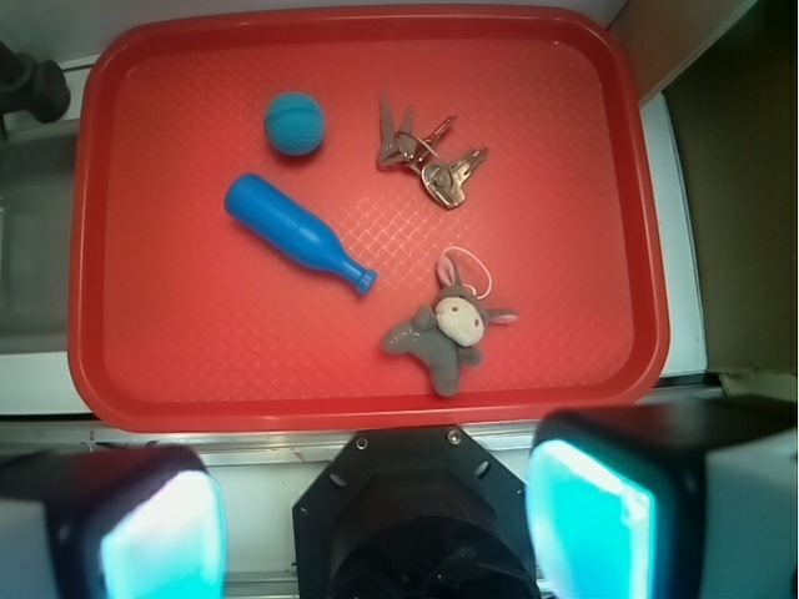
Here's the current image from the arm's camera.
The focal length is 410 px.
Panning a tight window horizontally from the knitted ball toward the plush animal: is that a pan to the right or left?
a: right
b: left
a

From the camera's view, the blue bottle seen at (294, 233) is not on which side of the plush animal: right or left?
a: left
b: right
b

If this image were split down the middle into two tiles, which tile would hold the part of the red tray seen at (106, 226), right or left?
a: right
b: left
b

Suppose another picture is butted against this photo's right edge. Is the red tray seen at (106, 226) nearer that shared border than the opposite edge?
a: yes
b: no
b

